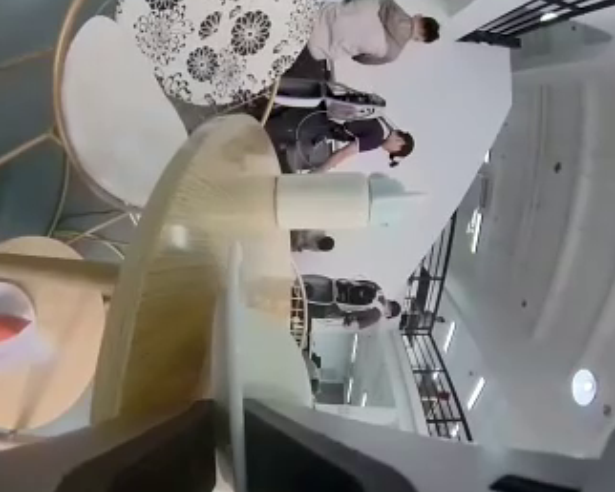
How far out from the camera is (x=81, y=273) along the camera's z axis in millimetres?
241

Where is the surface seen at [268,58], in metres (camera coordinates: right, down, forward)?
(-0.070, -0.429, 0.596)

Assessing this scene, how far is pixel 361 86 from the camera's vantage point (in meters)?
3.516

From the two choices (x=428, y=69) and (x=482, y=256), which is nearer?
(x=428, y=69)

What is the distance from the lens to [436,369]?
5442mm

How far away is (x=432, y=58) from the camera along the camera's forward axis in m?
3.493

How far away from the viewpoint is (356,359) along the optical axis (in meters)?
5.785

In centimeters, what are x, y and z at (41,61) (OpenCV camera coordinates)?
(-73.9, -57.7, 53.9)

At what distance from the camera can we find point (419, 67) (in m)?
3.523

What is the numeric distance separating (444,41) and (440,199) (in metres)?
2.138

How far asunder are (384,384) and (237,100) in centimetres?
516.6

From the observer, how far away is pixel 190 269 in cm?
13.5

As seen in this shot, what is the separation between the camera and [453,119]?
3.796 m

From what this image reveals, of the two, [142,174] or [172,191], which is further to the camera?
[142,174]

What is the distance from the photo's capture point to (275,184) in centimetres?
40.7

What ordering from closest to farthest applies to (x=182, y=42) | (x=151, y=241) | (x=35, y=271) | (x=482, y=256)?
(x=151, y=241) < (x=35, y=271) < (x=182, y=42) < (x=482, y=256)

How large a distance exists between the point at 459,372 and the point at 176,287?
6573 mm

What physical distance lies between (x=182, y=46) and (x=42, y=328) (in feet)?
2.056

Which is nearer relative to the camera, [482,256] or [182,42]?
[182,42]

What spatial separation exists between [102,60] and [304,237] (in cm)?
351.0

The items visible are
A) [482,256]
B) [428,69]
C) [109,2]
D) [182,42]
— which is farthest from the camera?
[482,256]

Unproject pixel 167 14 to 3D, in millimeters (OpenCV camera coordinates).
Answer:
(-224, -427, 401)

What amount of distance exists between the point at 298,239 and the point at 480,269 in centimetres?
421.9
